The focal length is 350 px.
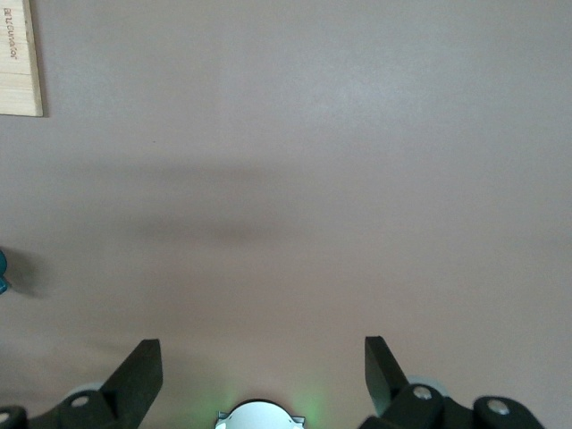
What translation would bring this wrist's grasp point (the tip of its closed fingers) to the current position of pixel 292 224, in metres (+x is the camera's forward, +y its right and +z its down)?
(0.453, 0.019, -0.044)

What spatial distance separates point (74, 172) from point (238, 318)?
1.297 feet

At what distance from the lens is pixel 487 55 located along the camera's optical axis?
53.8 centimetres

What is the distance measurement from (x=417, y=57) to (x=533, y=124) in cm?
22.3

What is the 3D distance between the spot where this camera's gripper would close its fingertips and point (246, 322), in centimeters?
53.0

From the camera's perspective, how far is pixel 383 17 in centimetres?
52.7

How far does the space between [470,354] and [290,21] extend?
2.270 ft

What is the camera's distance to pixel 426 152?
0.58 m

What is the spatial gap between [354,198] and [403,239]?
11.9cm

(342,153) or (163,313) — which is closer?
(342,153)

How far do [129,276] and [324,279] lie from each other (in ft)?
1.21

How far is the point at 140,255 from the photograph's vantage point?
0.64m

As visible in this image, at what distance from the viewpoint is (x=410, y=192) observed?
0.60 meters

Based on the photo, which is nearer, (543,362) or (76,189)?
(76,189)

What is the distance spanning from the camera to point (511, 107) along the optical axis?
21.94 inches

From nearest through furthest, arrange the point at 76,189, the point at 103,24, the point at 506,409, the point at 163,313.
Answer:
the point at 506,409
the point at 103,24
the point at 76,189
the point at 163,313

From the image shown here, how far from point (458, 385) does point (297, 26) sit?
741mm

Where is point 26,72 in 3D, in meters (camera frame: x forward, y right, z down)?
(0.544, -0.416, -0.227)

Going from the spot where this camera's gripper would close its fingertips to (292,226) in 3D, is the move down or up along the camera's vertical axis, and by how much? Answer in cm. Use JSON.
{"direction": "up", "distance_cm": 4.1}

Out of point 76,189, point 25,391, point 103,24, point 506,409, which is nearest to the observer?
point 506,409

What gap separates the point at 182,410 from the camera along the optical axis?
728 mm

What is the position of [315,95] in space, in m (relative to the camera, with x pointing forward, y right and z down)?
(0.559, 0.045, -0.195)

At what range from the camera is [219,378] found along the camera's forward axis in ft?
2.31

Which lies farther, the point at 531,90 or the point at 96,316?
the point at 96,316

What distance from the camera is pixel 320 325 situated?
66.7 cm

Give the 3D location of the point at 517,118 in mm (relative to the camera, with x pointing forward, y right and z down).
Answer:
(562, 377, -160)

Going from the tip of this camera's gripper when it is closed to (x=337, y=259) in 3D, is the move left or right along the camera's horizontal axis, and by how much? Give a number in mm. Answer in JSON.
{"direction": "right", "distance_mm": 100}
